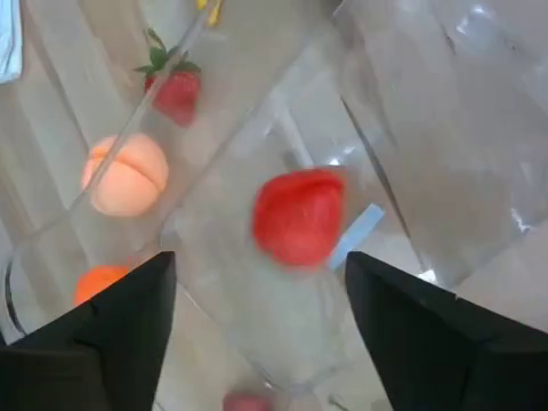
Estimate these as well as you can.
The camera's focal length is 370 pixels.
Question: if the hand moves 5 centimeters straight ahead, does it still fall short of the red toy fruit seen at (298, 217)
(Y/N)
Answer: Y

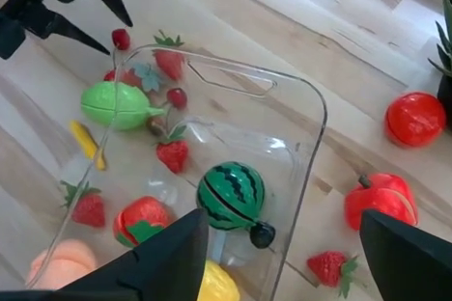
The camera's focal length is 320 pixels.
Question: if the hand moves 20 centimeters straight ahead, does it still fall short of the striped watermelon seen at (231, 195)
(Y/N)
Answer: N

